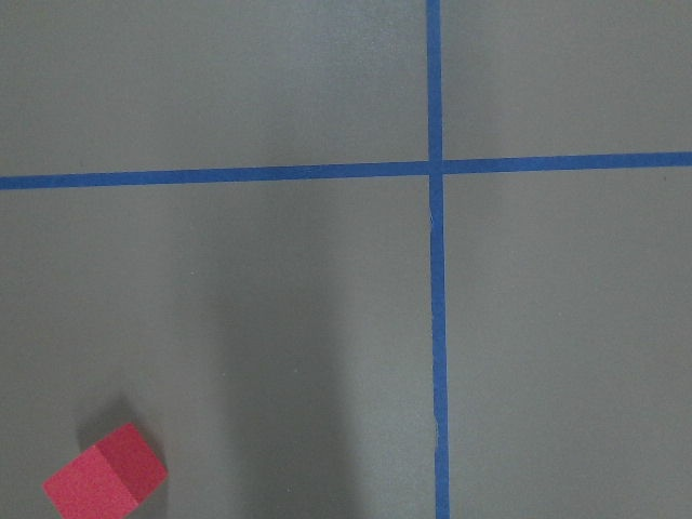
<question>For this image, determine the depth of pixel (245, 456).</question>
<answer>about 14.9 inches</answer>
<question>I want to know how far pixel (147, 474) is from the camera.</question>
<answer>about 14.2 inches</answer>
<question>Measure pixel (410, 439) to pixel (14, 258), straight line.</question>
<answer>about 13.2 inches</answer>
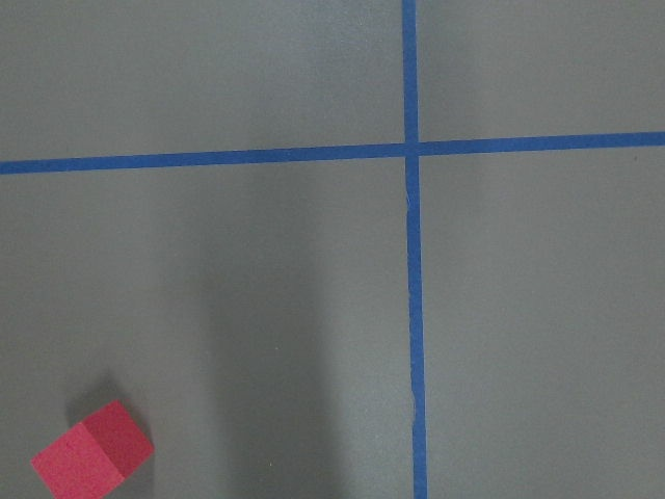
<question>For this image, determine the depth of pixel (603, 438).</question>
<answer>about 14.1 inches</answer>
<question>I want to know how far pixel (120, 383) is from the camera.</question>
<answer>about 14.9 inches</answer>
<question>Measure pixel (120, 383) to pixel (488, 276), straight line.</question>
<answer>about 11.8 inches</answer>
